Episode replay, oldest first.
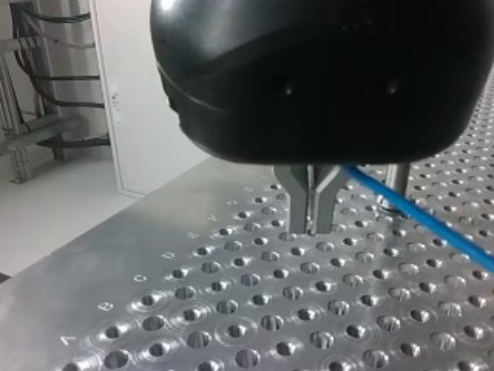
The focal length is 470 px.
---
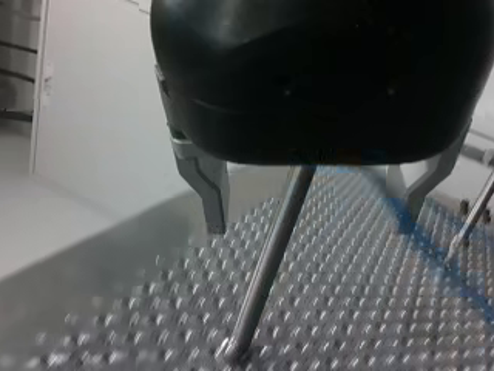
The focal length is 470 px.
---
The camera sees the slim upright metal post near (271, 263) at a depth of twenty-four centimetres.
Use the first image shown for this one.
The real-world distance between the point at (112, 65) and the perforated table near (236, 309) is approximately one hundred fifty centimetres.
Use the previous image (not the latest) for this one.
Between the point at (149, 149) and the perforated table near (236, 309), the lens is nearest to the perforated table near (236, 309).
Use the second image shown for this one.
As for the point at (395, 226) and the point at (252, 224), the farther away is the point at (395, 226).
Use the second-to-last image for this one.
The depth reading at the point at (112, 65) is one hundred fifty-six centimetres.
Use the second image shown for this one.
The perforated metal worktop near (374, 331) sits thirty-two centimetres from the camera.
